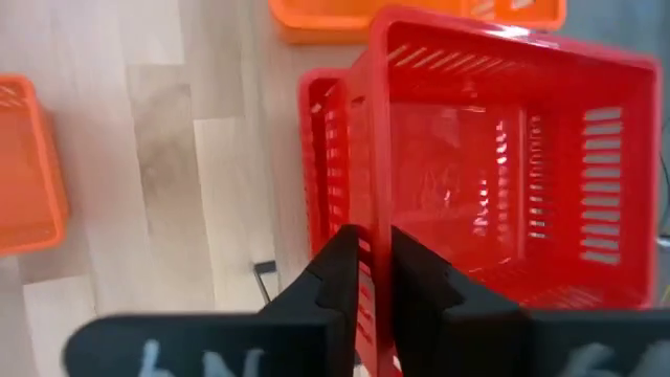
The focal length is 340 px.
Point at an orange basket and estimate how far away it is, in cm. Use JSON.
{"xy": [34, 202], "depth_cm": 26.5}
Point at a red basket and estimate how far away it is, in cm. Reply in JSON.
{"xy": [489, 120], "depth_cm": 19.8}
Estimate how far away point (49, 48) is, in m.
0.257
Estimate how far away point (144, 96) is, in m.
0.280
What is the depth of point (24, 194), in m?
0.263
